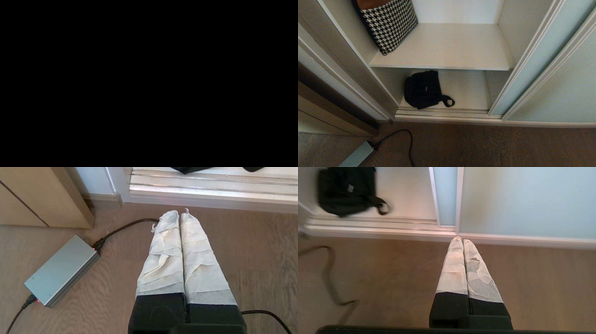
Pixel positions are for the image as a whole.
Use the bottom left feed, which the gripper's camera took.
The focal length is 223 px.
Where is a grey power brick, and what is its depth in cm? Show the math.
Pixel: (61, 271)
Edges: (35, 297), (88, 245)
Apparent size = sqrt((88 - 35)^2 + (297 - 245)^2) = 74 px
Actual size ≈ 21.7 cm
Depth = focal length * actual size / apparent size = 223 * 21.7 / 74 = 65.4 cm
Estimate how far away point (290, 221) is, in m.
0.794
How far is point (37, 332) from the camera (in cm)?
66.3
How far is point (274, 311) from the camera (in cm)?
67.0
